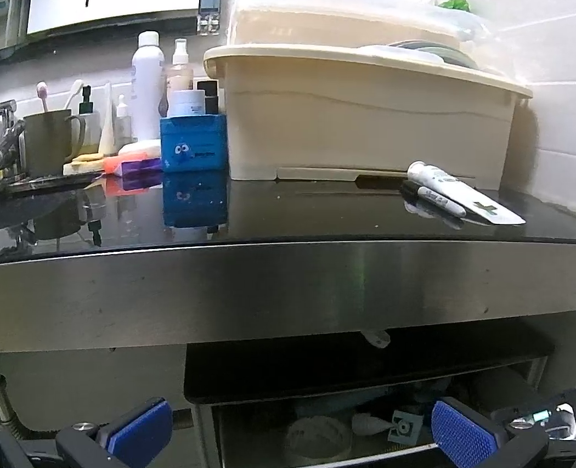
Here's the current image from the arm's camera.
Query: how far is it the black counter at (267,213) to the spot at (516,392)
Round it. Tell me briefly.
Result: From the black counter at (267,213) to the spot at (516,392) it is 40 cm.
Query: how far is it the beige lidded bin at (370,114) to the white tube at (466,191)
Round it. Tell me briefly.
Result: From the beige lidded bin at (370,114) to the white tube at (466,191) it is 14 cm.
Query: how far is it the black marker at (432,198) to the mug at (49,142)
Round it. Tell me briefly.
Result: From the black marker at (432,198) to the mug at (49,142) it is 61 cm.
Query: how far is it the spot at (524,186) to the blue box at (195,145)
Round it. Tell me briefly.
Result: From the spot at (524,186) to the blue box at (195,145) it is 47 cm.
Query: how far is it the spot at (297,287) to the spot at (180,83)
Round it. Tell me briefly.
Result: From the spot at (297,287) to the spot at (180,83) it is 50 cm.
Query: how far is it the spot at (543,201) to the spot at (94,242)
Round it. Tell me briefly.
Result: From the spot at (543,201) to the spot at (94,242) it is 54 cm.
